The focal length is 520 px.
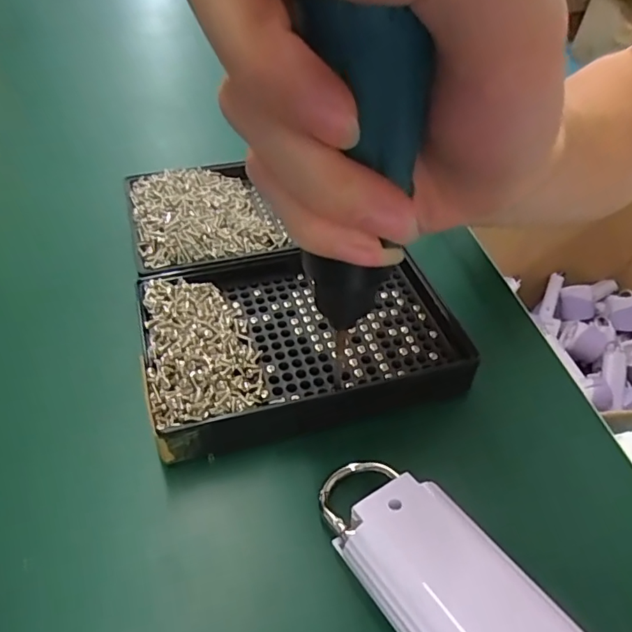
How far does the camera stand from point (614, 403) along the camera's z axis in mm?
949

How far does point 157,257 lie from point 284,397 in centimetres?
9.6

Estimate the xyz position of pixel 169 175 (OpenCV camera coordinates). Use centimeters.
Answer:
(-8.2, -7.8, 29.4)

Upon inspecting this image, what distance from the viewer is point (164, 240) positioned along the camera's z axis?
0.837ft

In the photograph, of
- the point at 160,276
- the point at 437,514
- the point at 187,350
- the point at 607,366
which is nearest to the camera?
the point at 437,514

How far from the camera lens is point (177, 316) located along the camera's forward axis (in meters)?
0.223

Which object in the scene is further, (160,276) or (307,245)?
(160,276)

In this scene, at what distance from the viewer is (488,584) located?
15.1 centimetres

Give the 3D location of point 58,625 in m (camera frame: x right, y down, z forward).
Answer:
(-0.257, 0.306, 0.493)

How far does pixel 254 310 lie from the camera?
246 millimetres

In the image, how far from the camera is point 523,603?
0.147 meters

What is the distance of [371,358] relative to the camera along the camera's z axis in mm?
229

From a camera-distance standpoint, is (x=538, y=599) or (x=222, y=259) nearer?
(x=538, y=599)

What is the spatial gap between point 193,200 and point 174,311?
8.3cm

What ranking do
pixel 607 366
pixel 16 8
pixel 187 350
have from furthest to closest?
pixel 607 366
pixel 16 8
pixel 187 350

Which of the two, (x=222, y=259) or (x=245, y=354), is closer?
(x=245, y=354)

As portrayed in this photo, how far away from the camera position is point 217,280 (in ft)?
0.831

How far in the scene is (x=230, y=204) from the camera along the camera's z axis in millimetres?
292

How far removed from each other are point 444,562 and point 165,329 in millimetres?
137

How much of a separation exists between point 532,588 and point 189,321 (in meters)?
0.158

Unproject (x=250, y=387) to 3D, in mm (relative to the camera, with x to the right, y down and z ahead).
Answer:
(-28, 29, 213)

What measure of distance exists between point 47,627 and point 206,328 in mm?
448

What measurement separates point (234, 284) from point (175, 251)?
3.2 cm
